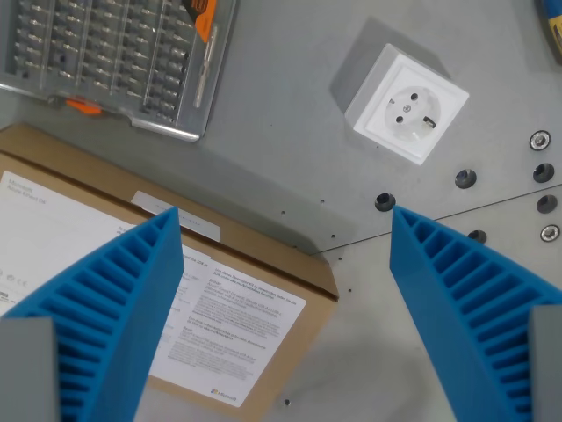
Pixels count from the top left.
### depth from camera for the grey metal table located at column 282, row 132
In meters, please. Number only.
0.438

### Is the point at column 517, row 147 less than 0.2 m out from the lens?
No

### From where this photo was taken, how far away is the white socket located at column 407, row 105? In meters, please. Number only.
0.394

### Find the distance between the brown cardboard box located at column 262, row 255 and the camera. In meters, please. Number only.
0.438

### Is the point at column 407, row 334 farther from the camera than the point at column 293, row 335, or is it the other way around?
point at column 407, row 334

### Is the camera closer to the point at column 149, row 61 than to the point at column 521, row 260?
Yes

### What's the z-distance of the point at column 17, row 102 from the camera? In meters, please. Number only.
0.421

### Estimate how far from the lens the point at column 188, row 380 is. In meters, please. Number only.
0.477

